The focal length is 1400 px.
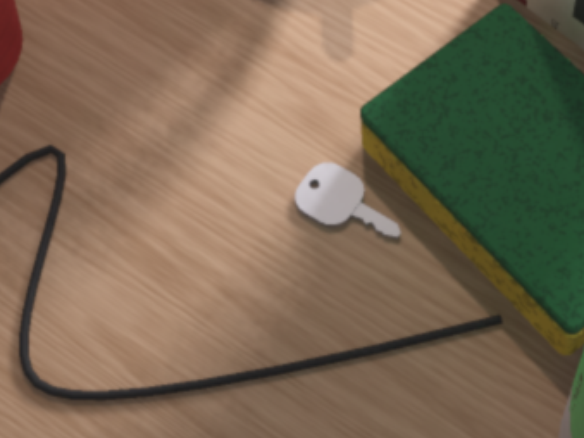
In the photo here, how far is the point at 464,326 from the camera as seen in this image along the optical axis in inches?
19.05

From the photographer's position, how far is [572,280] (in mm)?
463

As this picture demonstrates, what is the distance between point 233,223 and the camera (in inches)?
20.11

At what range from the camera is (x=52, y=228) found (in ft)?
1.68

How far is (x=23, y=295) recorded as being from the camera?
50.5 cm
